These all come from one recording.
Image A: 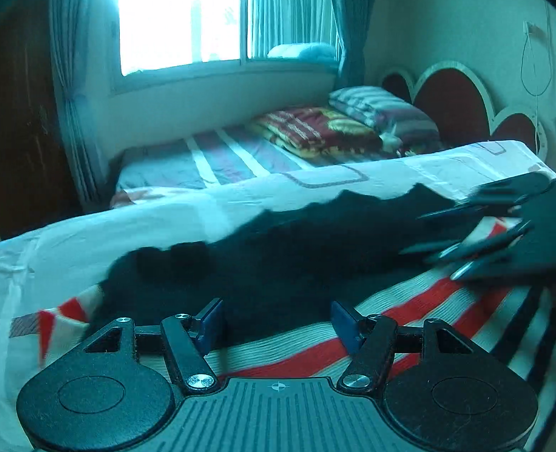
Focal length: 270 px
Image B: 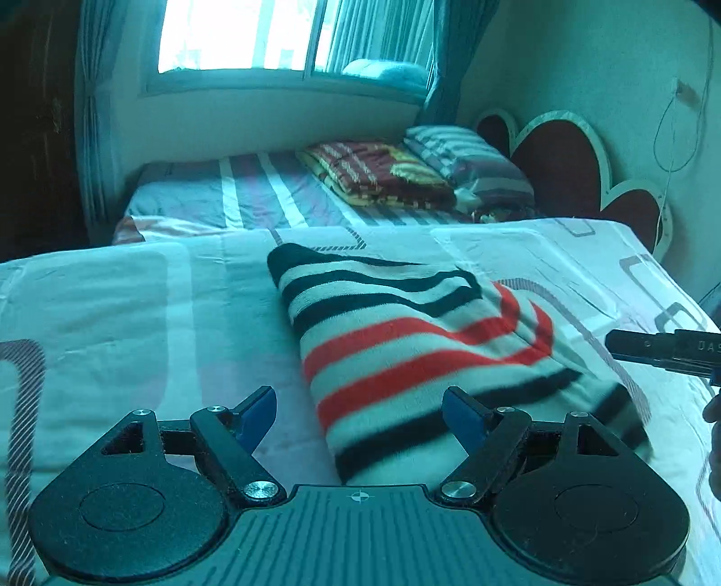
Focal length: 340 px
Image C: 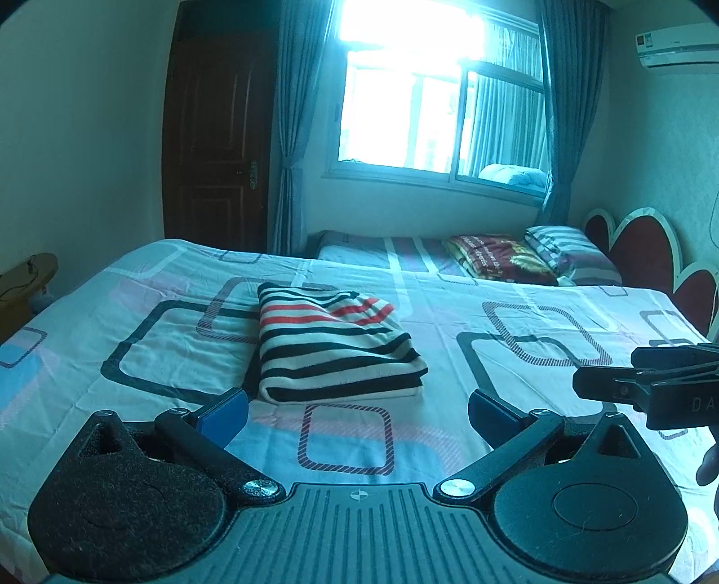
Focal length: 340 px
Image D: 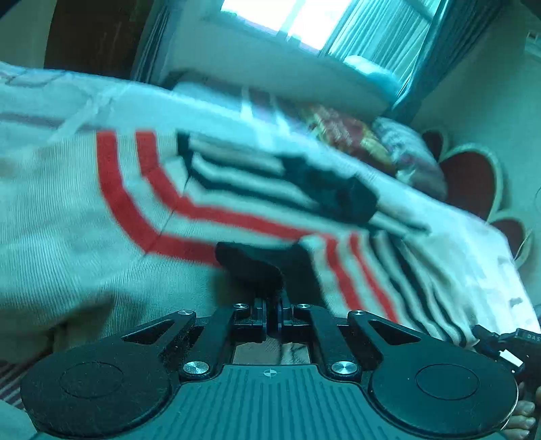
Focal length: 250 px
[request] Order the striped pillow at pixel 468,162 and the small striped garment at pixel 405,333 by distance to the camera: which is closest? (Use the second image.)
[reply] the small striped garment
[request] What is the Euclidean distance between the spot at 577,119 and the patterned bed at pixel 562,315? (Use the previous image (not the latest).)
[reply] 201.5 cm
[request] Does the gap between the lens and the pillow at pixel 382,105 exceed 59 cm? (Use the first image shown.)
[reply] yes
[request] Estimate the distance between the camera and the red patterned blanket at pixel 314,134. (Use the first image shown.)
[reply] 117.6 cm
